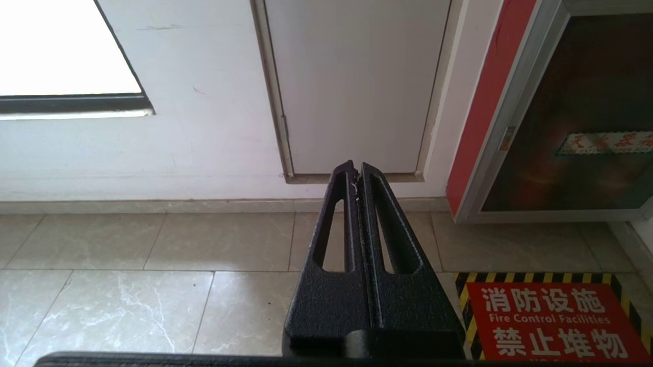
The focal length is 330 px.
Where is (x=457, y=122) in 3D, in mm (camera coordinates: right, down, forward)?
(443, -217, 1124)

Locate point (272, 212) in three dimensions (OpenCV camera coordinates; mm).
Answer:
(-239, 115, 1488)

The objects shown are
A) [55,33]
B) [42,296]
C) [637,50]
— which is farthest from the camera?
[42,296]

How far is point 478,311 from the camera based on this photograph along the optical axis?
3.825 feet

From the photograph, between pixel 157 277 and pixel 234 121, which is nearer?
pixel 234 121

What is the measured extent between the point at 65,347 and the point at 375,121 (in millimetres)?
1350

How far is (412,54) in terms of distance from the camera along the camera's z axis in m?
1.00

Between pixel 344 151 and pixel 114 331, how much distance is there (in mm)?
1056

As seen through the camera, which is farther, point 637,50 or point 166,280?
point 166,280

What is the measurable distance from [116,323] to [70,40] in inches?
38.17

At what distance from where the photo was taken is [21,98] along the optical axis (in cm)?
119.6

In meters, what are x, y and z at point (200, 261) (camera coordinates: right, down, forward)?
(-0.507, 0.304, 1.351)

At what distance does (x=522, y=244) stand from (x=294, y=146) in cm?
98.5

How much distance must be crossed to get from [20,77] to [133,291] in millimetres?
847

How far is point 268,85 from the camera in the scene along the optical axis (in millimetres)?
1060

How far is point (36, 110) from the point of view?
118.1cm

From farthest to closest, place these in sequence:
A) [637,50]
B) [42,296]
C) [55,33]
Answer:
1. [42,296]
2. [55,33]
3. [637,50]

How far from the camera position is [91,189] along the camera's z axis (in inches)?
56.97

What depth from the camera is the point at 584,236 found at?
1332 millimetres

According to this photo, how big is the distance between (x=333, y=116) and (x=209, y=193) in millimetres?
647

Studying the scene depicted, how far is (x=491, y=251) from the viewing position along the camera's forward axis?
131.3 centimetres

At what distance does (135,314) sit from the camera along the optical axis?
47.97 inches
